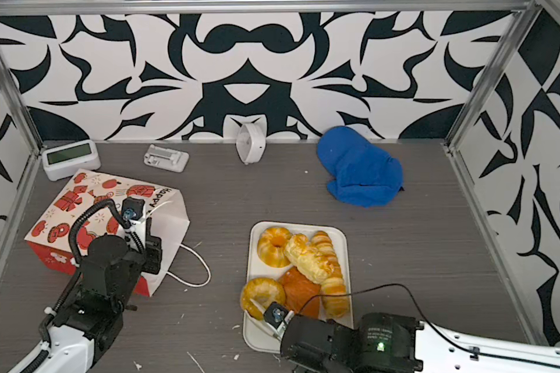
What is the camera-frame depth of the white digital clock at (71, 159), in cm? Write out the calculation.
Opposite edges: (43, 166), (99, 152)
True span ≈ 14.1 cm
Span in pixels = sqrt((99 - 43)^2 + (166 - 152)^2) = 58 px
Focal length ≈ 440 px
Distance = focal length * true span / span in pixels = 440 * 14.1 / 58 = 107.0 cm
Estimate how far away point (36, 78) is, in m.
1.13
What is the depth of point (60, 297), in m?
0.64
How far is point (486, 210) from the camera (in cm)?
113.2
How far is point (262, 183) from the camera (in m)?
1.14
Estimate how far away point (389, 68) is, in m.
1.11
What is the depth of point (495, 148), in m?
1.09
